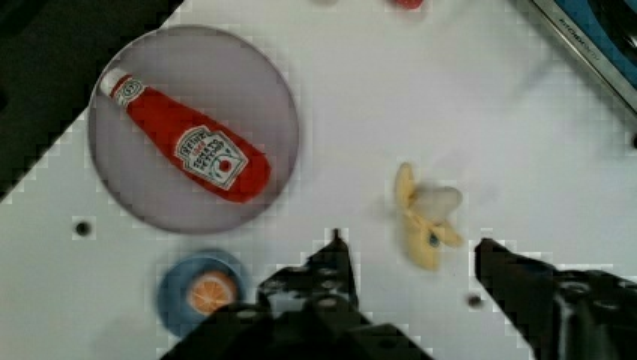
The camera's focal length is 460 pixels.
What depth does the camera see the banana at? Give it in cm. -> It's roughly 56.7 cm from the lens.
